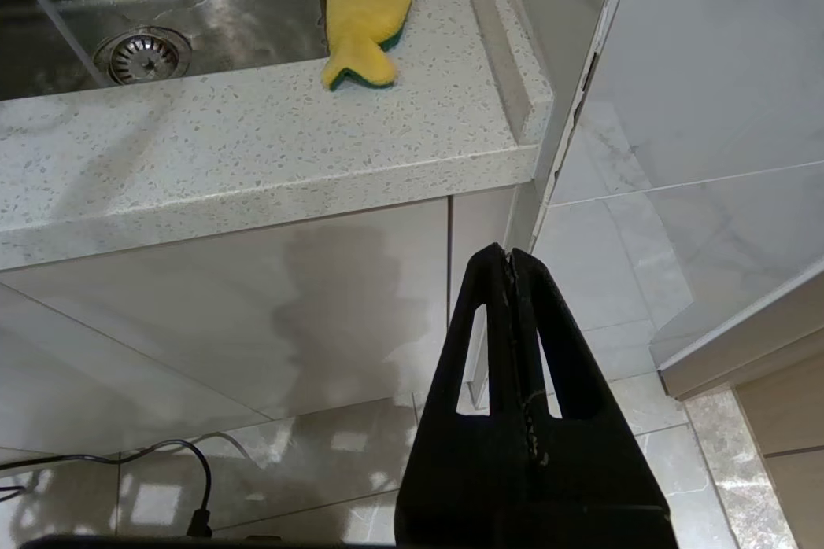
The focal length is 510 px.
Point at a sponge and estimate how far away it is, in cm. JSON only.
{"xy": [374, 69], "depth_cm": 30.9}
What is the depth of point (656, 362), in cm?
93.6
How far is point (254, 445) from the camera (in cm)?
99.9
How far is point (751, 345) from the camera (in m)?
0.718
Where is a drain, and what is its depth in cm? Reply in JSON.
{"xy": [146, 56], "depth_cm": 60.5}
